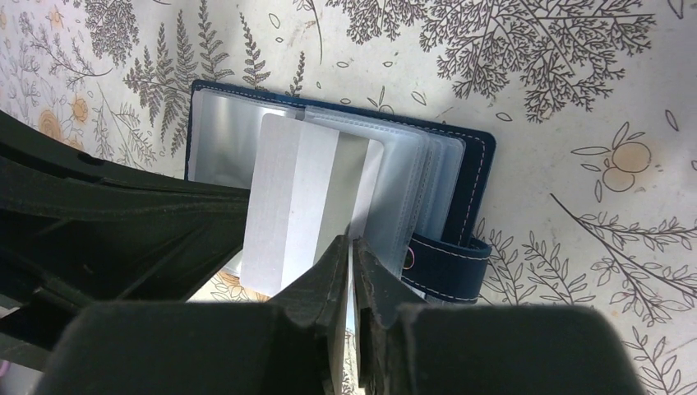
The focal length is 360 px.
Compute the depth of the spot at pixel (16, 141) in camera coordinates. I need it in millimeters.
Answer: ~122 mm
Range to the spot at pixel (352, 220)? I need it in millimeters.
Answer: ~150 mm
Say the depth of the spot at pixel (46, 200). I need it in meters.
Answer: ~0.113 m
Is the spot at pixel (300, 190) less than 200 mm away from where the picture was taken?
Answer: yes
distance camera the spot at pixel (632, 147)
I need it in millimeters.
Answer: ~111 mm
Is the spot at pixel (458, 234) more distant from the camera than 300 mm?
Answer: no
